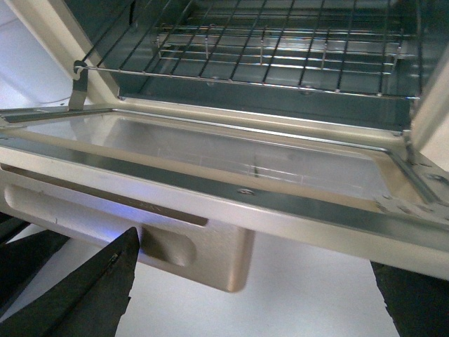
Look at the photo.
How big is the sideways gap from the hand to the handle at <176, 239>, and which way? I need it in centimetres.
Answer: left 2.5
